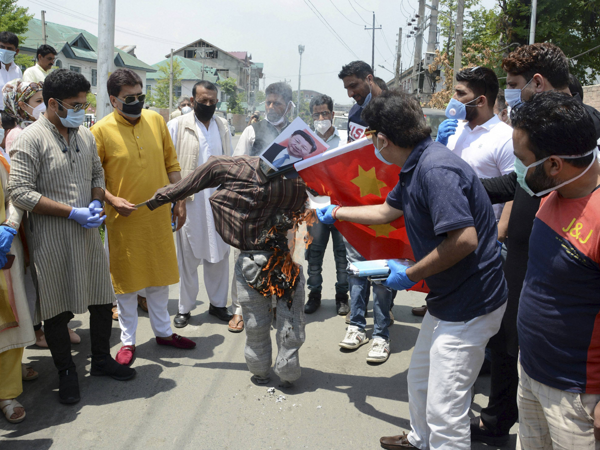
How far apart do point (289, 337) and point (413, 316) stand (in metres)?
2.13

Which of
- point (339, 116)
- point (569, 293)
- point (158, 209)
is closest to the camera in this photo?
point (569, 293)

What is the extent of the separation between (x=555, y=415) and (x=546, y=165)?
97cm

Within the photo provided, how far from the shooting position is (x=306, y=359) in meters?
4.02

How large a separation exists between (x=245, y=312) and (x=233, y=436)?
0.83 metres

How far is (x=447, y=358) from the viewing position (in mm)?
2250

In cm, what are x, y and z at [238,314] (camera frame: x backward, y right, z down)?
(-464, -61, 89)

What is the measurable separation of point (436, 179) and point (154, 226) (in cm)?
261

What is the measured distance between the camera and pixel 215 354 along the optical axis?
406 cm

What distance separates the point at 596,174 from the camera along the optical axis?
1.73 metres

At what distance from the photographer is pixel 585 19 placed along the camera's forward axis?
45.9ft

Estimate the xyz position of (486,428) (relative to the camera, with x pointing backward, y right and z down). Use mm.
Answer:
(-2916, 1162, 1268)

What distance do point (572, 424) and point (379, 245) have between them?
71.4 inches

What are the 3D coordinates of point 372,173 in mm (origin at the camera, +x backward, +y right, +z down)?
(-3264, 508, -361)

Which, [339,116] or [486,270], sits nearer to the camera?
[486,270]

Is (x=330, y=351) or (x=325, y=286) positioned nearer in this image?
(x=330, y=351)

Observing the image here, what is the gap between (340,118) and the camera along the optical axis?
1520cm

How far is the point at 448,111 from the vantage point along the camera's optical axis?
11.4ft

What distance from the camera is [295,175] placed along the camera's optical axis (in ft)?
10.7

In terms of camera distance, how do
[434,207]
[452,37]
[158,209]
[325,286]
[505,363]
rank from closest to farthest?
[434,207], [505,363], [158,209], [325,286], [452,37]

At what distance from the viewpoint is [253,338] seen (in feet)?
11.3

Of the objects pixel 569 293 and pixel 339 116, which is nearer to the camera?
pixel 569 293

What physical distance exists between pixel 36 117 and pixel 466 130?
379 cm
